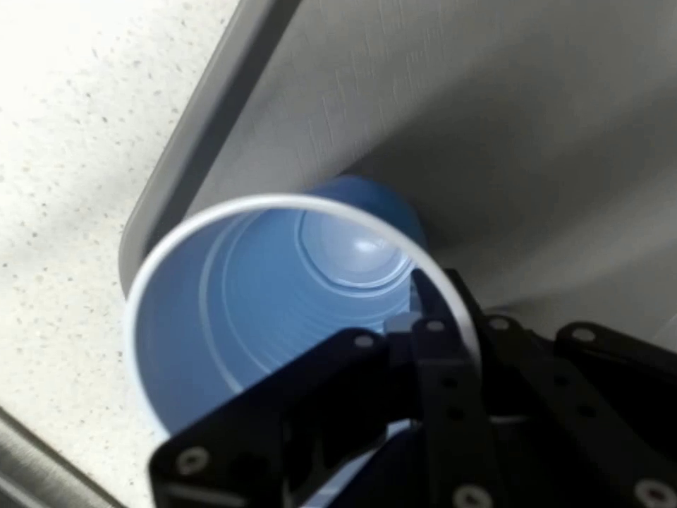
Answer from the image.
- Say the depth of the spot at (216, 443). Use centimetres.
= 8.9
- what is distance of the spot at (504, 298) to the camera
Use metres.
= 0.282
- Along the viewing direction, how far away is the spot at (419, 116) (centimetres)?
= 23.9
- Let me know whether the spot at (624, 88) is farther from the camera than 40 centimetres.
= no
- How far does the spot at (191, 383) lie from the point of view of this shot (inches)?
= 6.6
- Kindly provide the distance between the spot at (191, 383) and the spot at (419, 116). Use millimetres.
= 154
